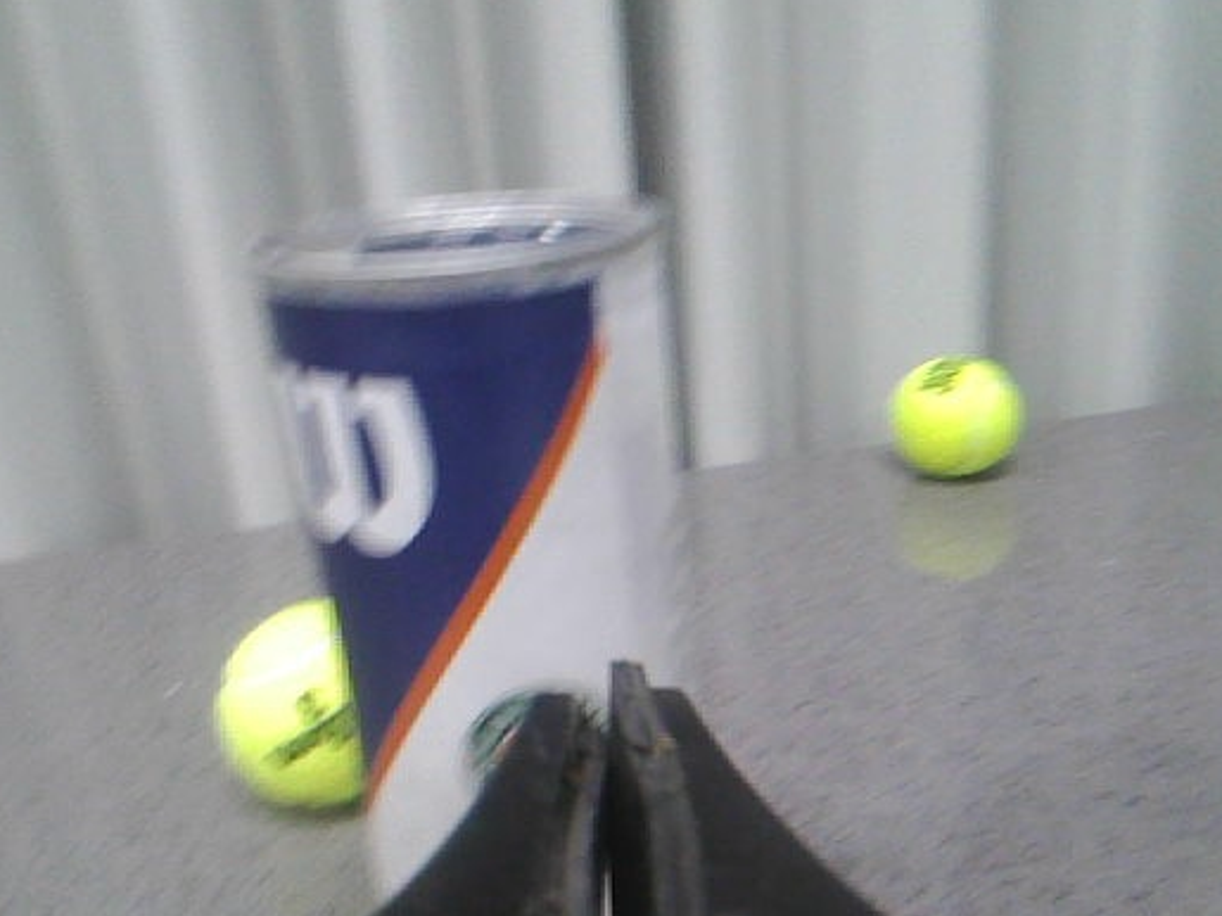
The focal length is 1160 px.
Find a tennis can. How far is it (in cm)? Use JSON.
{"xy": [475, 342], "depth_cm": 18.0}
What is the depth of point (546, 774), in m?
0.10
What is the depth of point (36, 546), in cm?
64.0
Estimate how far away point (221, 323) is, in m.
0.61
